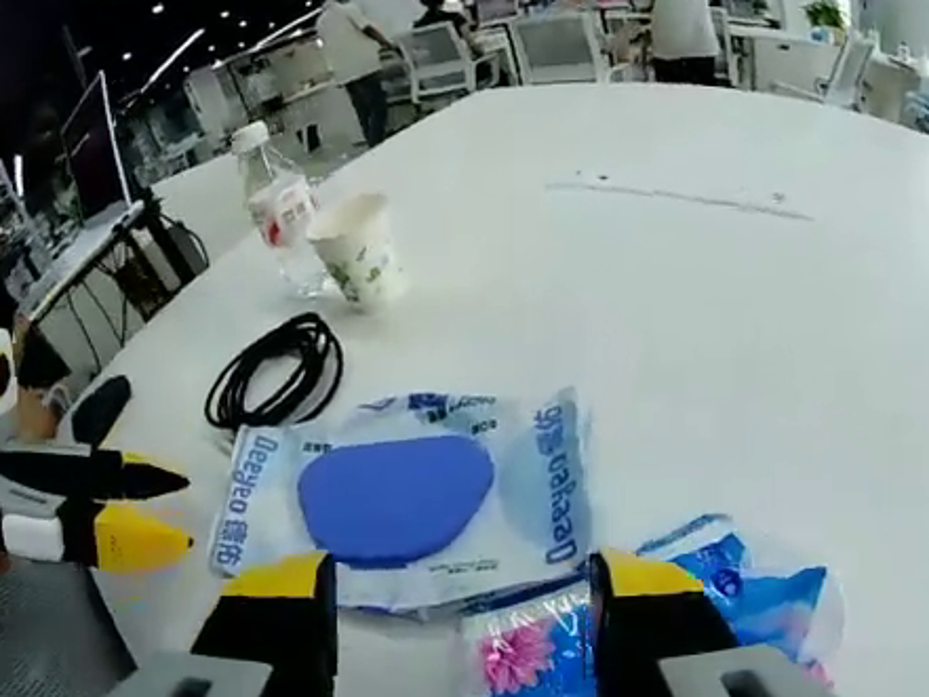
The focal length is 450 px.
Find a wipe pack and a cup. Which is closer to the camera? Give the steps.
Wipe pack: pixel (527, 535), depth ≈ 18.4 cm
Cup: pixel (350, 234), depth ≈ 30.8 cm
Comparison: 18.4 < 30.8
Answer: wipe pack
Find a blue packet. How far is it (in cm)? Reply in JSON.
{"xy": [527, 641], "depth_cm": 15.1}
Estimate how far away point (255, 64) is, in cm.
399.1
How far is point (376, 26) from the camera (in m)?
2.497
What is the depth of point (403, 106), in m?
2.877
